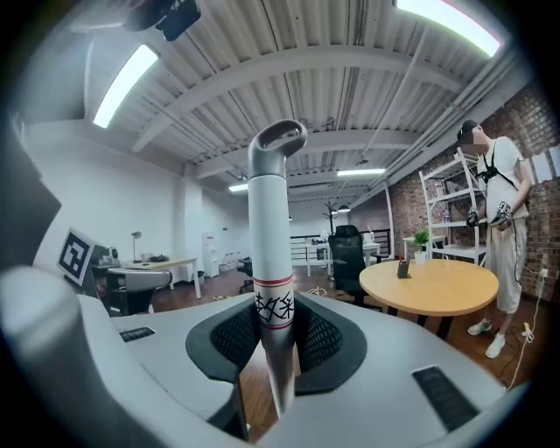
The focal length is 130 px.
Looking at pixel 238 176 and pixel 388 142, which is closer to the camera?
pixel 388 142

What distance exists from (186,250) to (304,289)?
12.912ft

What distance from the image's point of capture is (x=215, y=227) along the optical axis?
6015 mm

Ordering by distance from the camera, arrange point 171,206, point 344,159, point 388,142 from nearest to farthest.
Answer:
point 388,142, point 171,206, point 344,159

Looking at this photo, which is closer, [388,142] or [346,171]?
[388,142]

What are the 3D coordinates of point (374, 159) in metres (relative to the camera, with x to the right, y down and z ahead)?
(3.901, -2.570, 4.399)

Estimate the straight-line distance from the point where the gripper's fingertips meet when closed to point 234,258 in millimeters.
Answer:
7706

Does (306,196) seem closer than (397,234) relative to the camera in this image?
No

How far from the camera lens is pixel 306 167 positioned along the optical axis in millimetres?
5445

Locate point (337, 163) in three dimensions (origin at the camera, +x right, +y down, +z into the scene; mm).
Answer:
(2447, -2498, 5009)

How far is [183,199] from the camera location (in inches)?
156.97

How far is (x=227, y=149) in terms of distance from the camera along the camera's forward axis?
150.34 inches

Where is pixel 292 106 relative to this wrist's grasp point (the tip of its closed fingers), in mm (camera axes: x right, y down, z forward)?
(322, -2655, 2288)

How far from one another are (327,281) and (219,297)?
3211mm

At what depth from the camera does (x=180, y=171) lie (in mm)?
3971

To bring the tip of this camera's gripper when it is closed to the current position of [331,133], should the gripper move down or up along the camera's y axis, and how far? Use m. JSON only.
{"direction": "up", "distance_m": 2.562}

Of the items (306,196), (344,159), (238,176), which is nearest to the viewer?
(344,159)

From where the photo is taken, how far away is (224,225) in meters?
6.723

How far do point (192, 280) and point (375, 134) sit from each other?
688.8 cm

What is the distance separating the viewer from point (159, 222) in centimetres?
326.6

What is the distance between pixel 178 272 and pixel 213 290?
4.981 feet

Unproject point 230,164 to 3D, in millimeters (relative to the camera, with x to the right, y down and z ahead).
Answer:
(-1479, -1824, 3784)

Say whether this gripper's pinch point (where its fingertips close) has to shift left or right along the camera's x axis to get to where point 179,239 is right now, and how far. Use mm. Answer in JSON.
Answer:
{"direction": "left", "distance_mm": 3345}

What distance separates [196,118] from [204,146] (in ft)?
3.919

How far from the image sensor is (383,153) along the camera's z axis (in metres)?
3.931

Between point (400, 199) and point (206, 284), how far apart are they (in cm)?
831.8

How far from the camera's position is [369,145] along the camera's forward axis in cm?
290.8
